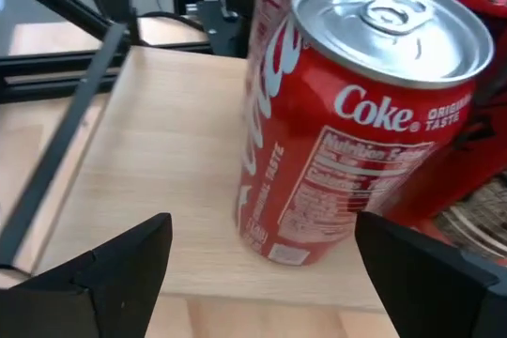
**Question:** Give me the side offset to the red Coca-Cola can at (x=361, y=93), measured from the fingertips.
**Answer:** right by 2.1 cm

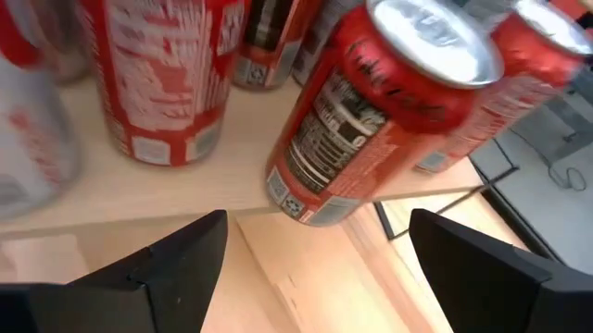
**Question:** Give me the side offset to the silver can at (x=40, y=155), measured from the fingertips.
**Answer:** left by 11.4 cm

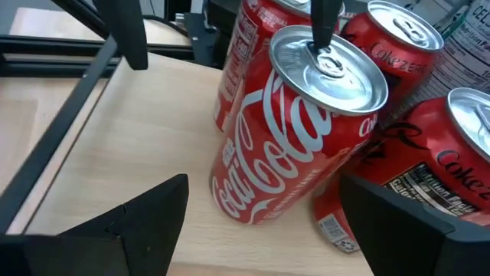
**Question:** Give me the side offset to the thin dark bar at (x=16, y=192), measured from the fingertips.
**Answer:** left by 12.5 cm

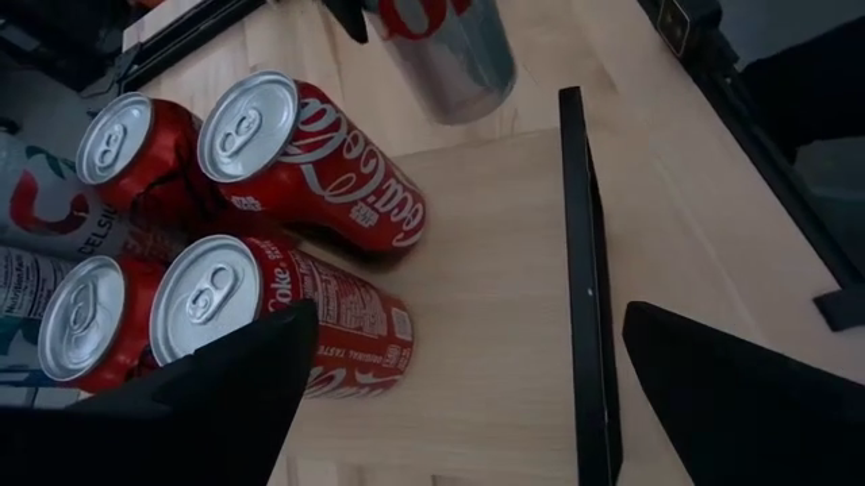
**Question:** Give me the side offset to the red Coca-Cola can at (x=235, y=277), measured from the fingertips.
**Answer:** left by 8.1 cm

